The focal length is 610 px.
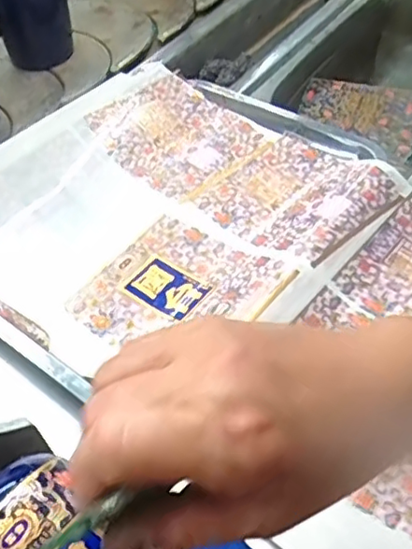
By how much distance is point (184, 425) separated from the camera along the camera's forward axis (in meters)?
0.18

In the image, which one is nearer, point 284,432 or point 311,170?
point 284,432

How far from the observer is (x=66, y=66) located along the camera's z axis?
684mm

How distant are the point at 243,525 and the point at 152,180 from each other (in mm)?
413

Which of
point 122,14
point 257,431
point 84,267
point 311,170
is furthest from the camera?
point 122,14

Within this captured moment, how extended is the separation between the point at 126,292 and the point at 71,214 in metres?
0.11

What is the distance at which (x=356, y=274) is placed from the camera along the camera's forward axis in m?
0.48

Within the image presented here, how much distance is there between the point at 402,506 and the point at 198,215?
0.29 metres

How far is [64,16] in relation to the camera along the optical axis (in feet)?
2.19

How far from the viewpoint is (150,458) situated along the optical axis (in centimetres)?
17.8

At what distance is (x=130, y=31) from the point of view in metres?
0.72

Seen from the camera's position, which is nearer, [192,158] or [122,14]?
[192,158]

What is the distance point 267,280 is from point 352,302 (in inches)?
2.65

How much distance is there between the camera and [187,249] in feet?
1.69

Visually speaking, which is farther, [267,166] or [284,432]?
[267,166]

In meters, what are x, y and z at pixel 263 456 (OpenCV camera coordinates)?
(0.017, 0.055, 0.183)

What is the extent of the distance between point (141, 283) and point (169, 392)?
0.990 feet

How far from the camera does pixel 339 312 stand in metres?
0.46

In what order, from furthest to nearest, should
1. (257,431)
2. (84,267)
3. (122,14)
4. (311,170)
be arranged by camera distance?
(122,14) > (311,170) > (84,267) > (257,431)

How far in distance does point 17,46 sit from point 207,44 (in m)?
0.21

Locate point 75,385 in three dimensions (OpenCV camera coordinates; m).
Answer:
(-0.089, 0.076, 0.414)

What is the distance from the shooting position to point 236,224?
0.53m

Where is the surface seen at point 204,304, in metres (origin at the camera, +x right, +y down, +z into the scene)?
(-0.002, 0.023, 0.464)
